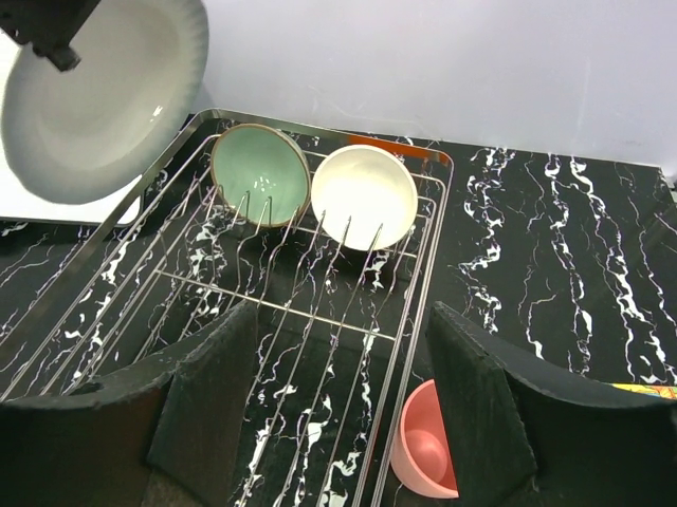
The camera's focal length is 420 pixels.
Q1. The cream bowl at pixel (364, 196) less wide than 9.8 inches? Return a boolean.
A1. True

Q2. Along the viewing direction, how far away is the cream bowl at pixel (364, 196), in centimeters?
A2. I'd estimate 45.9 centimeters.

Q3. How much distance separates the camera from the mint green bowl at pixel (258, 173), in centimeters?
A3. It's about 48.5 centimeters away.

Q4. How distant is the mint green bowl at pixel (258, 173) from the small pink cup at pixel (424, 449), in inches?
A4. That's roughly 13.4 inches.

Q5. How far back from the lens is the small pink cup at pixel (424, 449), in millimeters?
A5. 376 millimeters.

